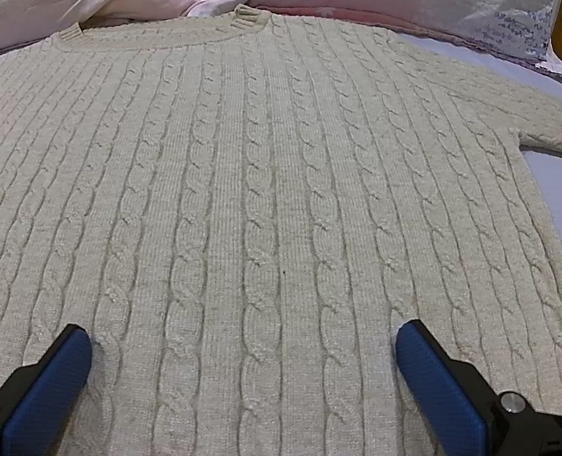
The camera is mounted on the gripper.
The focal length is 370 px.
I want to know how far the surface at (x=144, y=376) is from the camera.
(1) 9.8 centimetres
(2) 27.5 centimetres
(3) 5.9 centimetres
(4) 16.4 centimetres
1
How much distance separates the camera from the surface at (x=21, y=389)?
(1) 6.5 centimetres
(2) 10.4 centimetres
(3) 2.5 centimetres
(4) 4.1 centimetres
1
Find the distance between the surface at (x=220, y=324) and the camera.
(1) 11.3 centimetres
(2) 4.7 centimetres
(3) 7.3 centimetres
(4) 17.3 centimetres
1
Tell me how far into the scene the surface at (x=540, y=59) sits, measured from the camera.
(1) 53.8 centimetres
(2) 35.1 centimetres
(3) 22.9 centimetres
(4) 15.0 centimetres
2
